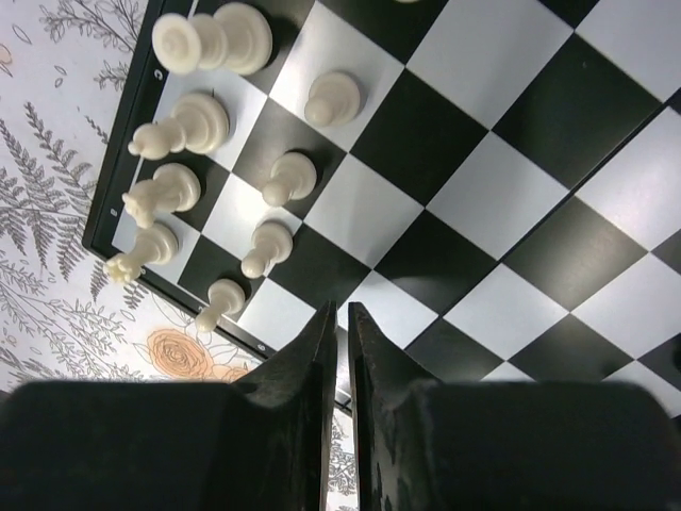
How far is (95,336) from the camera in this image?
0.242 meters

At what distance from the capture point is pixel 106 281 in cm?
21.8

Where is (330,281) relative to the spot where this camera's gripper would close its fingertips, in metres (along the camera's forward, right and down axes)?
(0.016, -0.004, -0.011)

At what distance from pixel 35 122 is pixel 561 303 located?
0.745 ft

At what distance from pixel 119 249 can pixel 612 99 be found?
7.49 inches

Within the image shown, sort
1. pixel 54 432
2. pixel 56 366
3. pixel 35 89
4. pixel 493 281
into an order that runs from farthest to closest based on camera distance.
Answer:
pixel 56 366 → pixel 35 89 → pixel 493 281 → pixel 54 432

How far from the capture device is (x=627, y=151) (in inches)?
4.69

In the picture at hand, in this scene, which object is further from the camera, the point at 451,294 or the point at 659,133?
the point at 451,294

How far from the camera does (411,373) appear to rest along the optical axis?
8.5cm

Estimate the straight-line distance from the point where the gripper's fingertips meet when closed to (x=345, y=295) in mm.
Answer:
18

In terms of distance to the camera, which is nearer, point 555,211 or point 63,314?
point 555,211

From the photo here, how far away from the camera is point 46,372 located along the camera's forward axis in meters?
0.272

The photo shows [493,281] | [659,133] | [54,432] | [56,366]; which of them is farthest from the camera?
[56,366]

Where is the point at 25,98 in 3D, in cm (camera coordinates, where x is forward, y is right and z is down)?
(17.5, -13.6, -6.8)

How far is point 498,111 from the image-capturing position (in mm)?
122

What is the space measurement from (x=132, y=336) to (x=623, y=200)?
0.240 m

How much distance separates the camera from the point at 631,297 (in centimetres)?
14.0

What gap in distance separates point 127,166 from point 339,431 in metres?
0.172

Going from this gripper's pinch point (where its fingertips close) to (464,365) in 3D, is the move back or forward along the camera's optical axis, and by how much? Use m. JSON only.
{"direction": "forward", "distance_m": 0.021}

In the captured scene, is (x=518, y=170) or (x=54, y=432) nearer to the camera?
(x=54, y=432)

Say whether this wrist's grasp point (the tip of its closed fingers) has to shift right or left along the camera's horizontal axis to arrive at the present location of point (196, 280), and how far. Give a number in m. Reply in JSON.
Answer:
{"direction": "left", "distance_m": 0.063}

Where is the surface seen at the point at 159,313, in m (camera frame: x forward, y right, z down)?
(0.221, -0.099, 0.028)

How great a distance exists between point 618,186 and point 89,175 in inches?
8.19

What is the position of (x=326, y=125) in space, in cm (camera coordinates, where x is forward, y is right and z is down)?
(12.1, -0.5, -3.9)

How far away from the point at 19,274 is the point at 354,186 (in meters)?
0.207

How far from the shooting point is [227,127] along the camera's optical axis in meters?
0.141

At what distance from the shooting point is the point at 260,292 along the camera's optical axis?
17.6 centimetres
